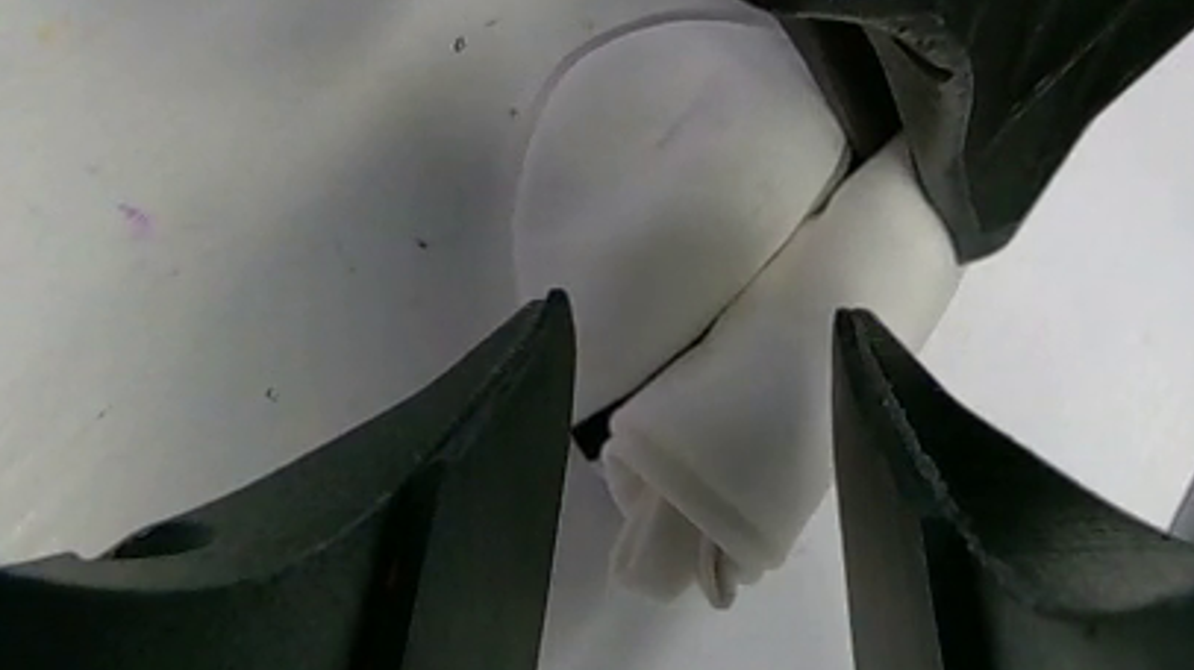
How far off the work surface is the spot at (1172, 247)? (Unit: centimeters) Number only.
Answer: 0.0
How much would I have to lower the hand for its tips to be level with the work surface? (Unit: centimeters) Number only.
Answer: 3.7
